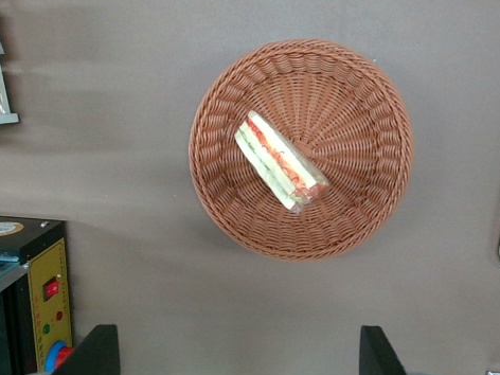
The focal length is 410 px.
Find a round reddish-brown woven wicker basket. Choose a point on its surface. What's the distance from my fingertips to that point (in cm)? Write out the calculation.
Where the fingertips would meet: at (242, 332), depth ≈ 16.3 cm
Round reddish-brown woven wicker basket: at (323, 94), depth ≈ 55.6 cm
Forward = object depth − fingertip depth = 55.6 − 16.3 = 39.3 cm
Right of the fingertips ≈ 8.1 cm
Down from the fingertips ≈ -19.5 cm
Total distance = √(forward² + right² + down²) = √(39.3² + 8.1² + (-19.5)²) = 44.6 cm
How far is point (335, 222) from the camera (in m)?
0.593
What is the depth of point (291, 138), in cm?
56.6
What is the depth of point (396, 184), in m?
0.552
